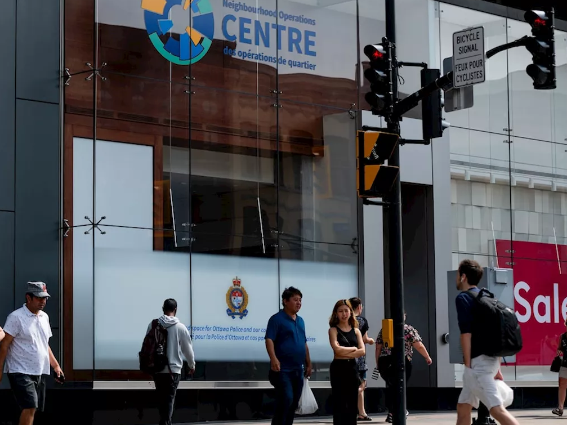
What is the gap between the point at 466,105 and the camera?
14288 mm

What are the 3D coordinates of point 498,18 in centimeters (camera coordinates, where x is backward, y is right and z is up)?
(-2429, 467, 423)

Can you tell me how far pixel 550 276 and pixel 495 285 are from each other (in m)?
8.17

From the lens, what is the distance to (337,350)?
13024 millimetres

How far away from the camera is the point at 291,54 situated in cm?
2081

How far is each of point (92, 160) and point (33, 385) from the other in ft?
21.4

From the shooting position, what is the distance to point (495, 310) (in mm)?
10192

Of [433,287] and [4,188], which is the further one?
[433,287]

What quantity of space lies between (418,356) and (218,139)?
682cm

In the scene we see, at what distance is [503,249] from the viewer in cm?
2354

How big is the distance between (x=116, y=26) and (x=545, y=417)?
33.1 ft

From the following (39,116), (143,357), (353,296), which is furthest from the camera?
(353,296)

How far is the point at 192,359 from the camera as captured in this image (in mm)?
14621

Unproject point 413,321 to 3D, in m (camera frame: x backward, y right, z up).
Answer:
(-22.65, 2.65, -2.23)

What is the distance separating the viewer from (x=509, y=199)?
937 inches

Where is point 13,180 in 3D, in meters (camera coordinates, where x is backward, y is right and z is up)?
(-16.94, -4.14, 0.48)

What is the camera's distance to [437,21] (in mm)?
23055

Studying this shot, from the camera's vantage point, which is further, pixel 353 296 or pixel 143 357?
pixel 353 296

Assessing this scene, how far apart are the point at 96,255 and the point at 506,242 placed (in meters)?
9.86

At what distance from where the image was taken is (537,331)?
23800 mm

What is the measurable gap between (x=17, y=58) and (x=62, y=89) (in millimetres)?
853

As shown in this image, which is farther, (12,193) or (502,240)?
(502,240)

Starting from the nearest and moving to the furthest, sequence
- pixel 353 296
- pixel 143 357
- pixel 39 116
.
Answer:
pixel 143 357, pixel 39 116, pixel 353 296
